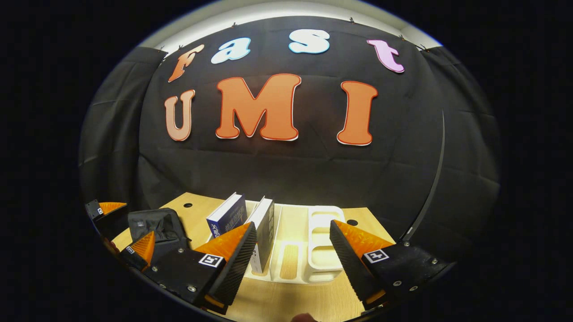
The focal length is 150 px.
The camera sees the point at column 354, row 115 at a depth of 19.7 inches.
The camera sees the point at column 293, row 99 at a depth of 19.8 inches.
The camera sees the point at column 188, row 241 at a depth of 14.8 inches.
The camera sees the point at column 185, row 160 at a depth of 26.1 inches.
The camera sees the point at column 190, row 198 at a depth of 27.5 inches.
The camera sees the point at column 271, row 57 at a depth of 17.9 inches.
